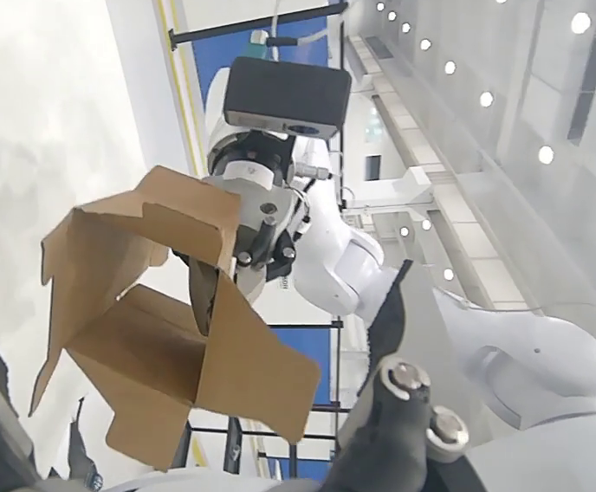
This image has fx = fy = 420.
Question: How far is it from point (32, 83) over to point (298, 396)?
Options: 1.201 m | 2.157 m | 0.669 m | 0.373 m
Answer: 0.373 m

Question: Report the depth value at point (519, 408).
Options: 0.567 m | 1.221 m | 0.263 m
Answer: 0.567 m

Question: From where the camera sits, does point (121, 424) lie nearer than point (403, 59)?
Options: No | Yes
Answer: Yes

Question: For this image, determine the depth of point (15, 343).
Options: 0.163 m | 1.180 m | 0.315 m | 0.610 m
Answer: 0.315 m

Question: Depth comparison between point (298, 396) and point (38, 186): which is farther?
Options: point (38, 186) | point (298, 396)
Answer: point (38, 186)

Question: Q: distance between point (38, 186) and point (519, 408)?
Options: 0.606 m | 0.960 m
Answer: 0.606 m

